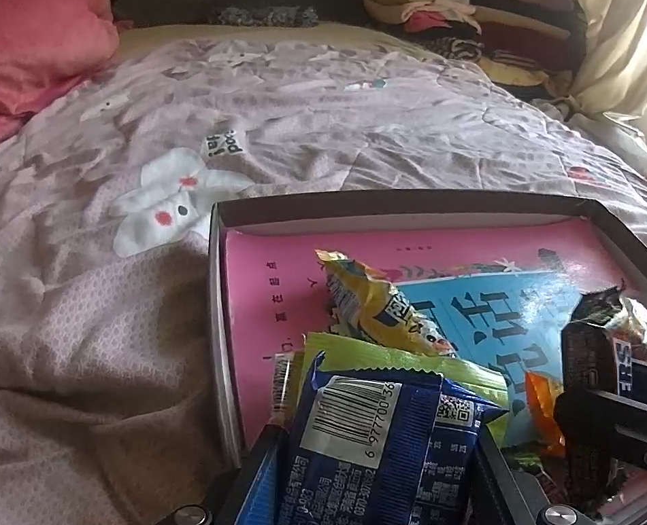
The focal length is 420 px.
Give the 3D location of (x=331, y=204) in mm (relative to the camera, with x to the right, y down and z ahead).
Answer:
(5, -36, 260)

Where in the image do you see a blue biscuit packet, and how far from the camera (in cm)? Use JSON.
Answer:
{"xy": [382, 474], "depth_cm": 9.5}

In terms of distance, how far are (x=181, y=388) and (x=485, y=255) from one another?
0.678ft

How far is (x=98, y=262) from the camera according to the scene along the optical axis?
0.724ft

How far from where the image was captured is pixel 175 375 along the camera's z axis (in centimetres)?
15.7

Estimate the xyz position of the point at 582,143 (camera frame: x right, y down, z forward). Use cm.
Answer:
(42.0, -21.8, 59.1)

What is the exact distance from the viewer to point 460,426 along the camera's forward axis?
99 mm

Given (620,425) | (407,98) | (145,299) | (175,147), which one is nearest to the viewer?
(620,425)

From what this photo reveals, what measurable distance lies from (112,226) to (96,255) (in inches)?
1.18

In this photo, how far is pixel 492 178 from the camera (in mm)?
397

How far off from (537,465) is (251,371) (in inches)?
5.13

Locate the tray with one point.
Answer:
(220, 297)

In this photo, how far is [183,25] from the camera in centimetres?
146.5

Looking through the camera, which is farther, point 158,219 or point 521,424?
point 158,219

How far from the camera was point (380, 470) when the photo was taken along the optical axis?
0.312ft

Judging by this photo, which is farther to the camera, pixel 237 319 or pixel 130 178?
pixel 130 178

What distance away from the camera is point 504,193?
0.285 meters

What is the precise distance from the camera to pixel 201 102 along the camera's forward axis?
1.570 feet

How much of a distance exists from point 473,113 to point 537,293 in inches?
17.96
